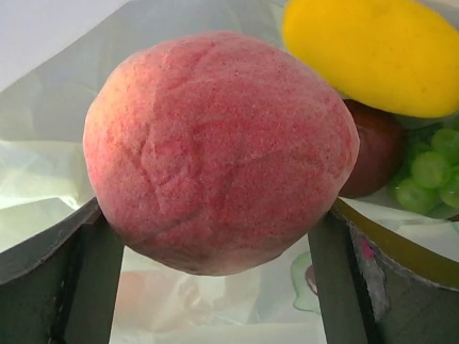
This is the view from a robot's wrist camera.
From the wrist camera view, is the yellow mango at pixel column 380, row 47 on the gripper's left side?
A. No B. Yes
A

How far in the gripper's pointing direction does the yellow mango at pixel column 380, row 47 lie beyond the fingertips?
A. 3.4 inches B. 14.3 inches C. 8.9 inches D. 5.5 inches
A

